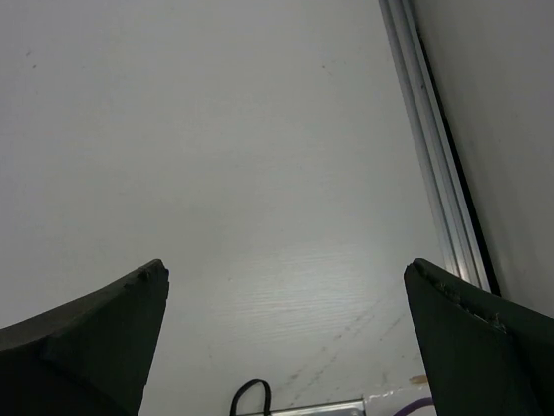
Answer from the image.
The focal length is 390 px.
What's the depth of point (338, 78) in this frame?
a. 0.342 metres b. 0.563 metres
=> b. 0.563 metres
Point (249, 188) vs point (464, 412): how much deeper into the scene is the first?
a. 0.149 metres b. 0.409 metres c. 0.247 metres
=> b. 0.409 metres
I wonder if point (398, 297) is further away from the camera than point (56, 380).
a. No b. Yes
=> b. Yes
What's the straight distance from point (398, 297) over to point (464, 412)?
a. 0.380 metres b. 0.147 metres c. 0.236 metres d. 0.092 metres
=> a. 0.380 metres
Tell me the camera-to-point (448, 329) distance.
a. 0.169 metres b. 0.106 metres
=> b. 0.106 metres
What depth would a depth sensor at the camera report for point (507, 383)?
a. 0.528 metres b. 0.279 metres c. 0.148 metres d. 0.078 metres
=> d. 0.078 metres
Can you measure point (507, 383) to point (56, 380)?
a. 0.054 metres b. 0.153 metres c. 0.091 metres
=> c. 0.091 metres
